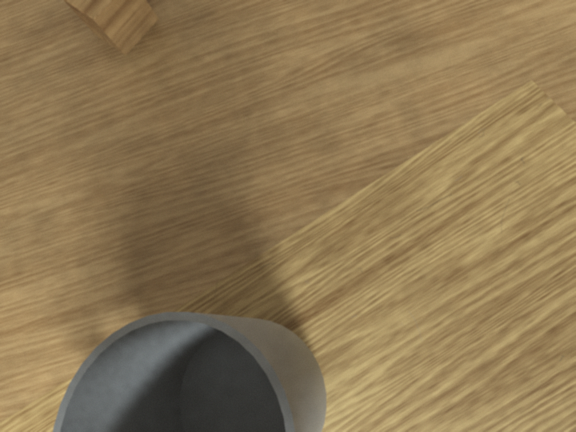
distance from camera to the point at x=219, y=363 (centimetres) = 24
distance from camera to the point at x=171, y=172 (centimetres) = 28
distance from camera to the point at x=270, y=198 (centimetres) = 26
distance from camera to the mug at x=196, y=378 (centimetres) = 24
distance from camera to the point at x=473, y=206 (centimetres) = 24
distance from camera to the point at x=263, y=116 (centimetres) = 28
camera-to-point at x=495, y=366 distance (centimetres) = 21
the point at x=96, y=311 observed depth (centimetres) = 26
